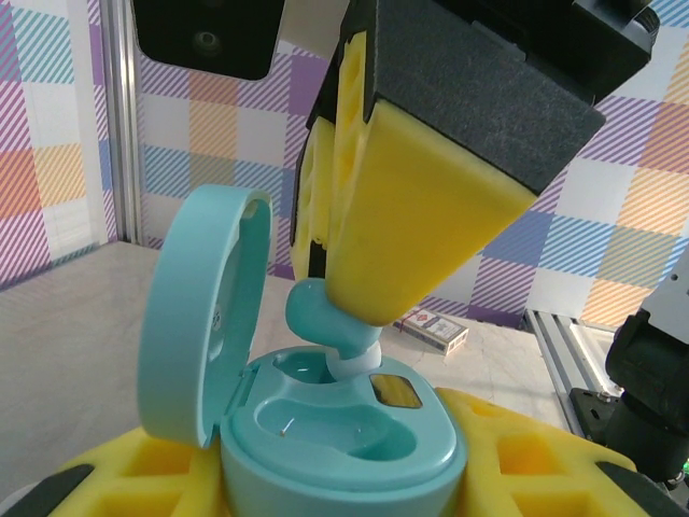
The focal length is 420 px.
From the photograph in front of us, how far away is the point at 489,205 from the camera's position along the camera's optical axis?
73 millimetres

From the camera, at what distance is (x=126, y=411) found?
0.386 meters

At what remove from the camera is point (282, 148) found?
0.708 m

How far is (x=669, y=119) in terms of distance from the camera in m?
0.572

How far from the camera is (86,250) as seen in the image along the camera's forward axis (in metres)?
0.732

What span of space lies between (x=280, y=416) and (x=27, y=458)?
1.231 ft

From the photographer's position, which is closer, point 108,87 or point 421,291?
point 421,291

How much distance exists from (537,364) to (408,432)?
0.556 meters

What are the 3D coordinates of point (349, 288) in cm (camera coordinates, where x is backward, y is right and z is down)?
(-8.1, 0.2, 0.5)

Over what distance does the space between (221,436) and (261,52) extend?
11.5cm

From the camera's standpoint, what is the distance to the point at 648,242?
631mm

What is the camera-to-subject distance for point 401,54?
75 millimetres

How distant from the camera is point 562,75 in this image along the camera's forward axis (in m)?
0.097

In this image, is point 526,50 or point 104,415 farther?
point 104,415

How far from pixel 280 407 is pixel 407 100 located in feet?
0.183

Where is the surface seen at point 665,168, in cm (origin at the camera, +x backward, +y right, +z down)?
(-59.3, 46.4, -13.0)

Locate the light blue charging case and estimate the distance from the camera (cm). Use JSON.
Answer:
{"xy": [347, 439], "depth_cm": 6.7}

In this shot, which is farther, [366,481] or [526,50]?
[526,50]
